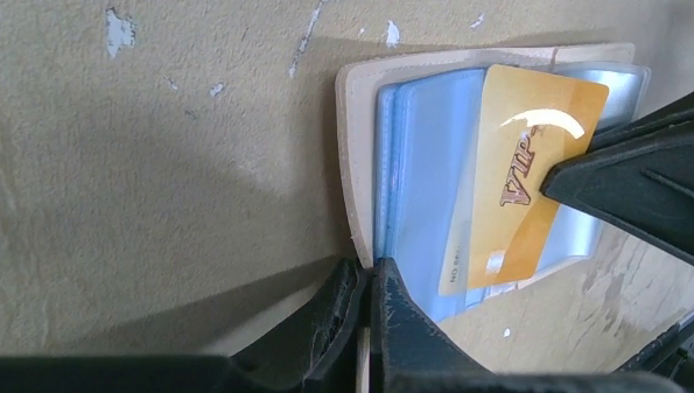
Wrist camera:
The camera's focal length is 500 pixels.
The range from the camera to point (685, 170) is 17.3 centimeters.
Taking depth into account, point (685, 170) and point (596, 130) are 3.7 centimeters apart.
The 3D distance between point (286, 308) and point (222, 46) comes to 7.6 centimeters.
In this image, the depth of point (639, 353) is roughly 39.7 centimeters.
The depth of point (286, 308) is 15.0 centimeters.
